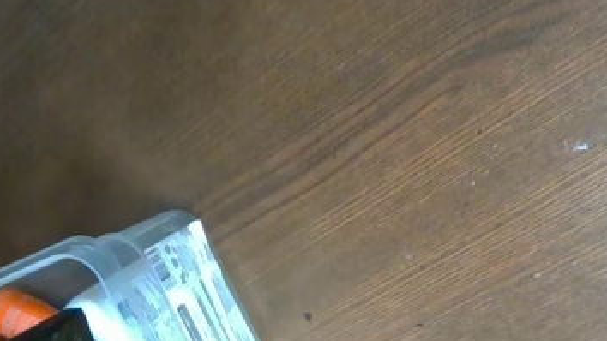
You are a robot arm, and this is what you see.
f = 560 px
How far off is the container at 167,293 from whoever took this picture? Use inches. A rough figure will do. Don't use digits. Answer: Eleven inches
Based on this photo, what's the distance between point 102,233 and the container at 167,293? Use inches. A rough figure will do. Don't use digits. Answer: Four inches
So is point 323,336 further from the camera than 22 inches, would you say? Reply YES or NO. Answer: NO
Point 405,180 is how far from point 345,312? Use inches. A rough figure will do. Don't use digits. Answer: Three inches
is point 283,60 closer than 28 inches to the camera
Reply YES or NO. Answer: YES
